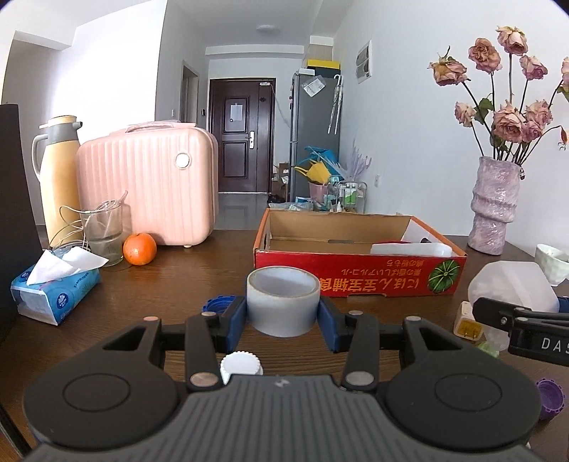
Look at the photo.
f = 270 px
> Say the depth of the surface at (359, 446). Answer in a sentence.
From where the picture was taken, the surface at (359, 446) is about 37 millimeters away.
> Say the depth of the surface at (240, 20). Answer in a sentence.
From where the picture was taken, the surface at (240, 20) is about 2606 millimeters away.
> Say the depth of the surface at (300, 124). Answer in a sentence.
From where the picture was taken, the surface at (300, 124) is about 2800 millimeters away.
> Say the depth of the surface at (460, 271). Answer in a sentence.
From where the picture was taken, the surface at (460, 271) is about 343 millimeters away.
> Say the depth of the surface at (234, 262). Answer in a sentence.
From where the picture was taken, the surface at (234, 262) is about 458 millimeters away.
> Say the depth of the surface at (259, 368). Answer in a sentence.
From where the picture was taken, the surface at (259, 368) is about 221 millimeters away.
